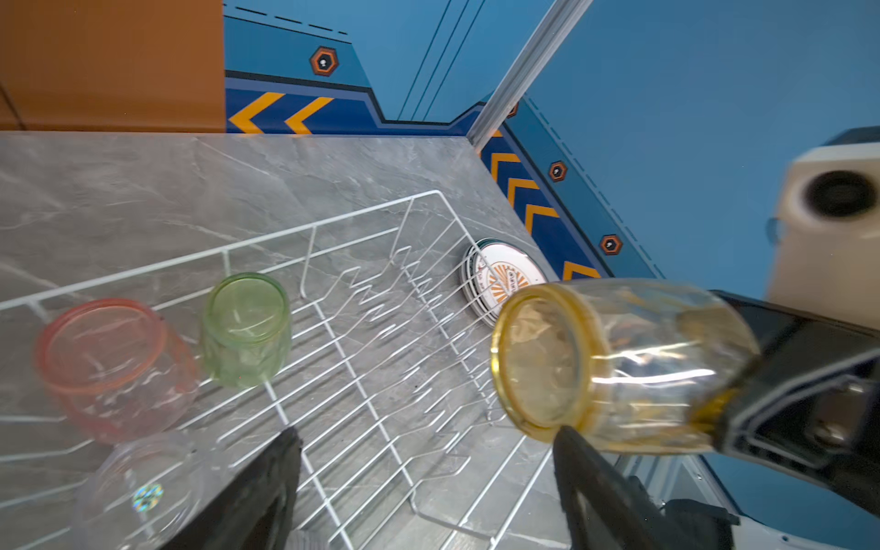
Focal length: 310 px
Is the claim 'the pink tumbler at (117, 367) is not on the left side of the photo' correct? no
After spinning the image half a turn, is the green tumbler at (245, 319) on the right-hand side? yes
